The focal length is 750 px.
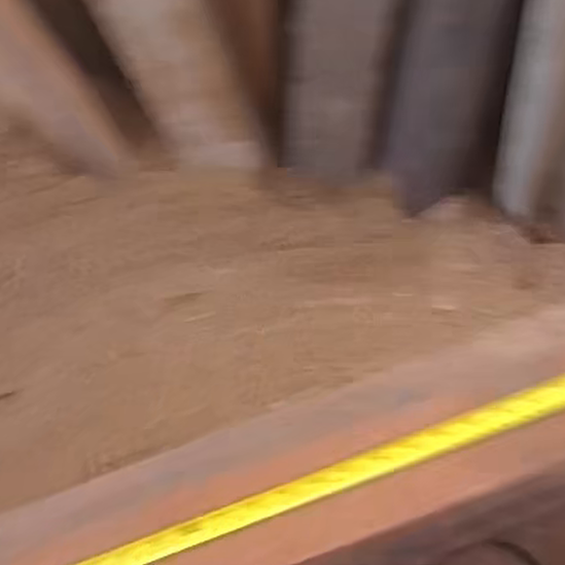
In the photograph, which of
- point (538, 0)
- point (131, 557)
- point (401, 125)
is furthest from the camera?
point (401, 125)

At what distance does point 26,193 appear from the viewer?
3.747 feet

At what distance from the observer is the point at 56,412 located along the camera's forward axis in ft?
3.697

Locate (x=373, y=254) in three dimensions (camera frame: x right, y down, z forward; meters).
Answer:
(0.146, -0.046, 1.193)

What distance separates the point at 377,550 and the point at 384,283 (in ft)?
1.703

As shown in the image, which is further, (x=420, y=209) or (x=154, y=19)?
(x=420, y=209)

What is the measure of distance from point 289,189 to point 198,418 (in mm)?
377

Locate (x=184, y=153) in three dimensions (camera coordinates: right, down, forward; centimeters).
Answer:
(-14.8, -19.8, 114.4)

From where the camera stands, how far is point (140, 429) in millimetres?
1050

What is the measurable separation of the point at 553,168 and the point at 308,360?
1.620ft

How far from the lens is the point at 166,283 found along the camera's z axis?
1170 millimetres

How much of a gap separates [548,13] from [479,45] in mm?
101

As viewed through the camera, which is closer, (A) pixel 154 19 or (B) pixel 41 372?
(A) pixel 154 19

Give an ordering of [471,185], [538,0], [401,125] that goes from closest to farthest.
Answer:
1. [538,0]
2. [401,125]
3. [471,185]

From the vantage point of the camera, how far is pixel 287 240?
1182 mm

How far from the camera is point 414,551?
2.408 feet

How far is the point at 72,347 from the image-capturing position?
1.172 meters

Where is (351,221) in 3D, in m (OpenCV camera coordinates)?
(0.111, -0.098, 1.193)

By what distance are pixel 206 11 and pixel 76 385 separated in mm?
568

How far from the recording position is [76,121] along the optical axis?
1097 mm

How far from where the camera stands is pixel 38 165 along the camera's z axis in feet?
3.660

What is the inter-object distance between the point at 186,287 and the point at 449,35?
1.768ft
